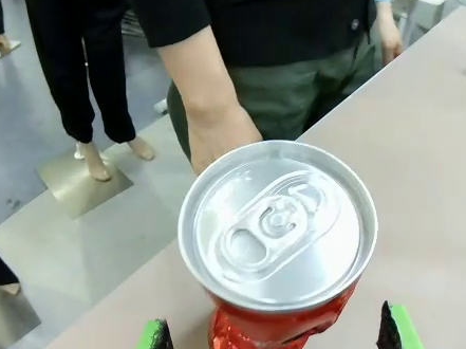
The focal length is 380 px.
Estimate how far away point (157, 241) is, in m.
1.310
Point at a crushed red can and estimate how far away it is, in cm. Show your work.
Location: (278, 226)
Endpoints: (196, 279), (377, 224)
Size in the image = sqrt((377 - 196)**2 + (279 - 224)**2) = 189 px
Physical size ~ 4.8 cm
Distance from the camera = focal length * physical size / size in the image = 380 * 4.8 / 189 = 9.7 cm
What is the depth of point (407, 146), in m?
0.310
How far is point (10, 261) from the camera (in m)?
1.247
